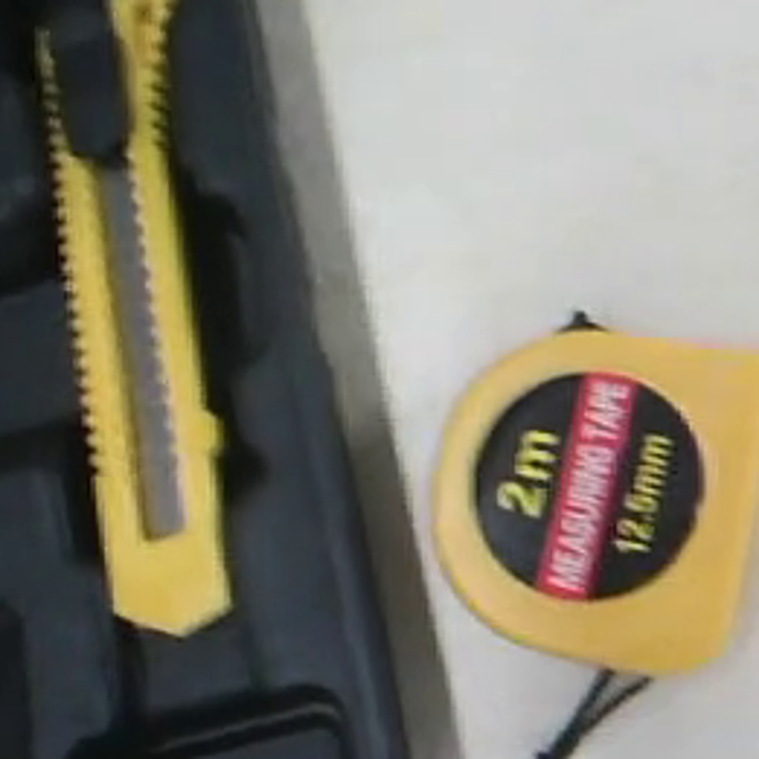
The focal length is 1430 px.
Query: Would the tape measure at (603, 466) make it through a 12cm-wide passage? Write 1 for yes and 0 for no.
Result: 1
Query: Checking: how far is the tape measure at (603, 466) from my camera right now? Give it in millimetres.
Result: 255
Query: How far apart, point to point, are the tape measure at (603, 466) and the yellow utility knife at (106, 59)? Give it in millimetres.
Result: 128
